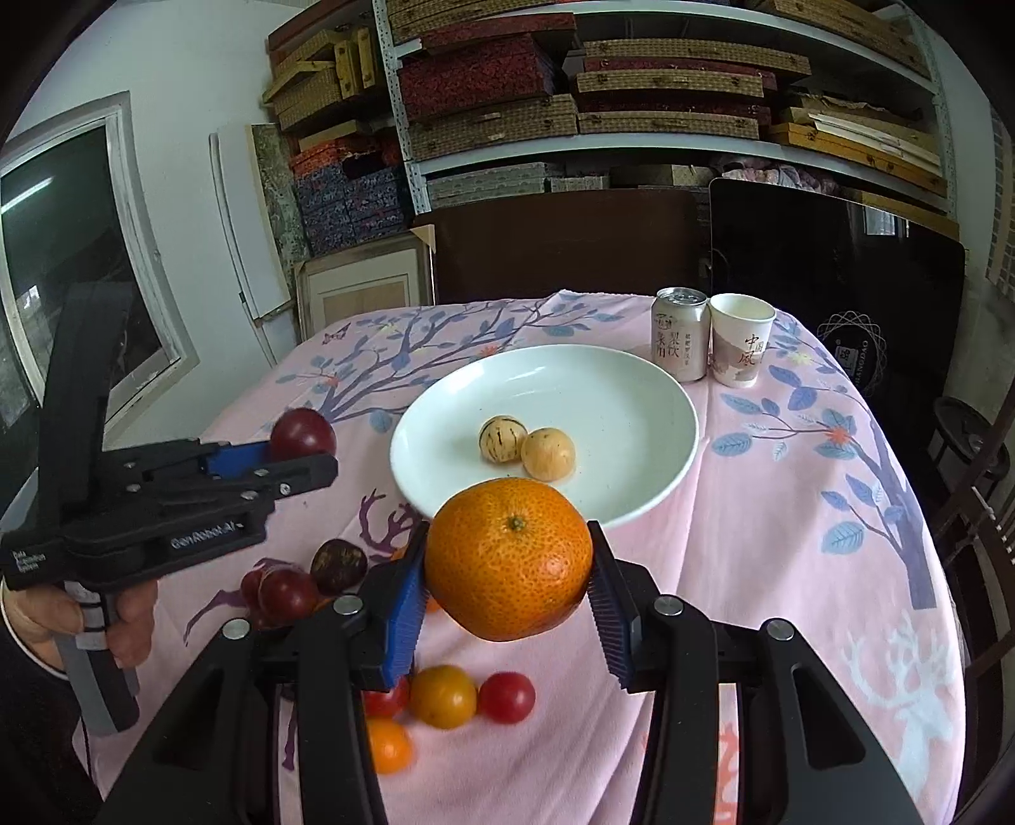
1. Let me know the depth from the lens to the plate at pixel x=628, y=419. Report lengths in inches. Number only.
13.5
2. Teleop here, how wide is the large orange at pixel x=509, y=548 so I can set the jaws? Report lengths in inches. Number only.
1.7
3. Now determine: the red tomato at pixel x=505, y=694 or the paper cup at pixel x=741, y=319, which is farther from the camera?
paper cup
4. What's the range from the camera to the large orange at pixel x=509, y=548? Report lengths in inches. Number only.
3.5
